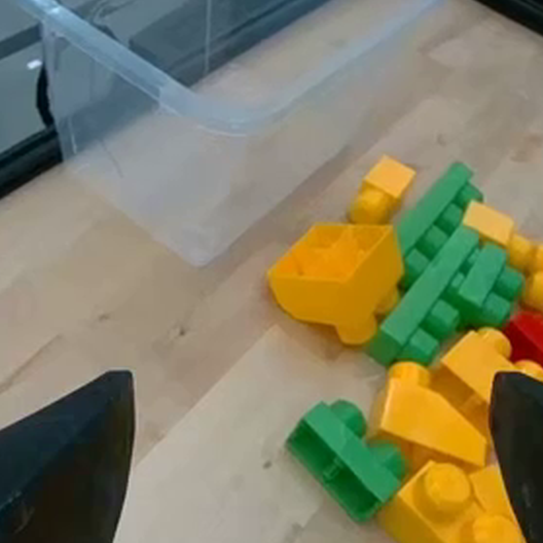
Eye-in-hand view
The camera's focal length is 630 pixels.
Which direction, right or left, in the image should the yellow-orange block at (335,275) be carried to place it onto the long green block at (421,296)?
Right
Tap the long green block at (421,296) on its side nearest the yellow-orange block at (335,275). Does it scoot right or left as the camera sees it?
Right
